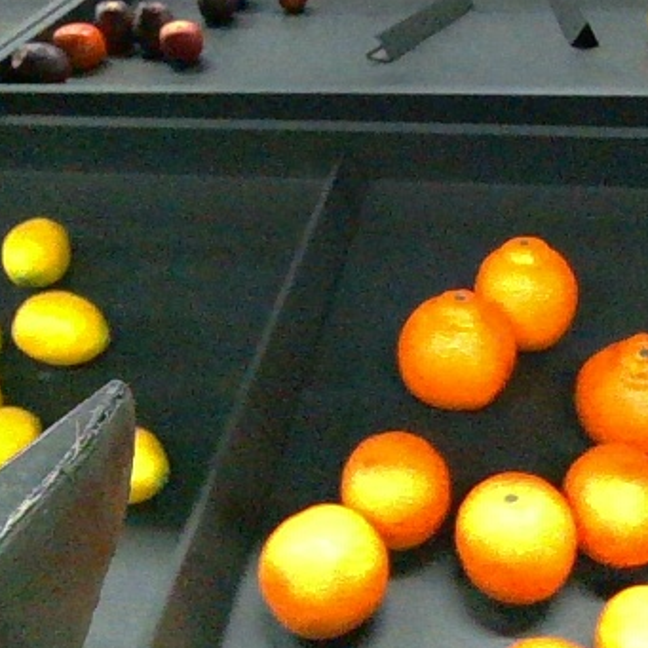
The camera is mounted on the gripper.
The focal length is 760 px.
To pick up the yellow fruit located at x=59, y=325, how wide is it across?
[A] 0.08 m [B] 0.12 m [C] 0.18 m
A
